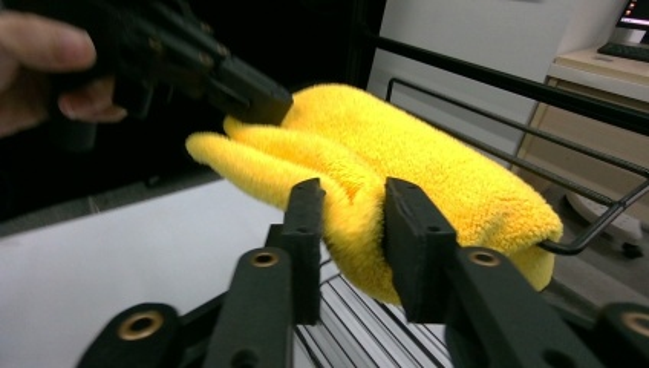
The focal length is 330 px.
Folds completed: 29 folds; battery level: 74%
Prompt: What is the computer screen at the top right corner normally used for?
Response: It is used to display text and images from a computer.

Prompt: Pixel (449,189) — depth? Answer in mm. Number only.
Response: 116

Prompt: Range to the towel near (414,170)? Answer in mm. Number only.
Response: 132

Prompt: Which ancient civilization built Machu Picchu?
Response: The Inca

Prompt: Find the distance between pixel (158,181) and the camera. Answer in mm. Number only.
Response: 1612

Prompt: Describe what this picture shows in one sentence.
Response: A black gripper reaches a fluffy yellow towel draped by a black wire rack, while a hand holds another black device at the upper left.

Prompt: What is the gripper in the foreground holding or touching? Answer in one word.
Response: Towel

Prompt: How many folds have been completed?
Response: 29 folds have been completed.

